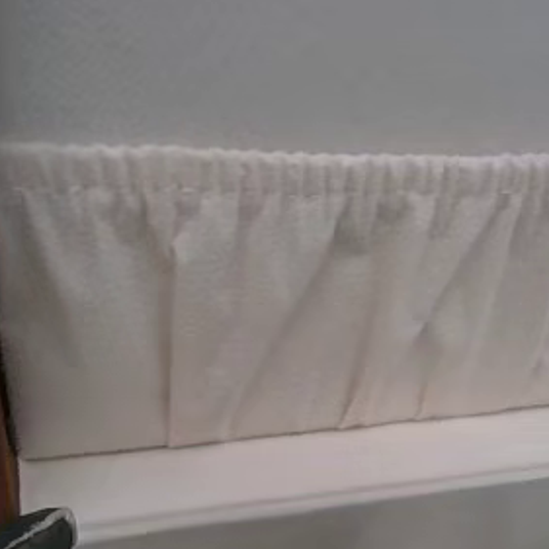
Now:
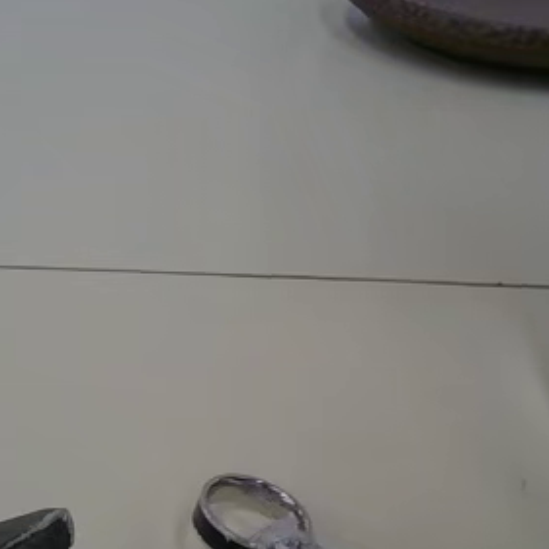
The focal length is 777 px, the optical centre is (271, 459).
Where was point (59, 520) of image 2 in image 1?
on the gripper
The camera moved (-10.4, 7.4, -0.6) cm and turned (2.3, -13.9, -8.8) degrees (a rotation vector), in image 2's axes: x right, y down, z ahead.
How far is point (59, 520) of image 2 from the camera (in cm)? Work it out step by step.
Same point in image 1: it moves with the camera, so can't triangulate
Depth ≈ 10.0 cm
